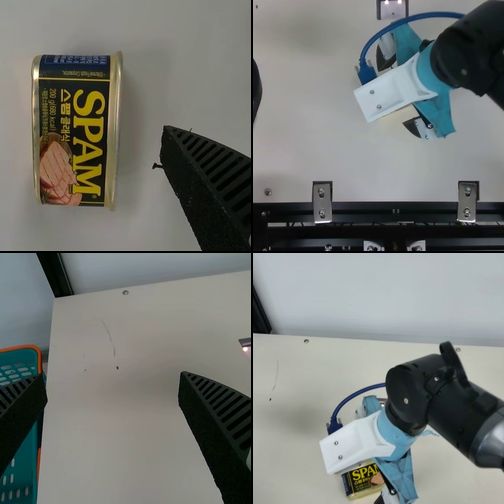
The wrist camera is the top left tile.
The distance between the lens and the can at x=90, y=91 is 14.7 cm.
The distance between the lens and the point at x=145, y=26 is 19.7 cm.
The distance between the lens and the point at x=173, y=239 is 23.0 cm.
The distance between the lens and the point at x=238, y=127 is 22.2 cm.
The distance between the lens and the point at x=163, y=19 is 19.8 cm.
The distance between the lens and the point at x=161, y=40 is 20.0 cm.
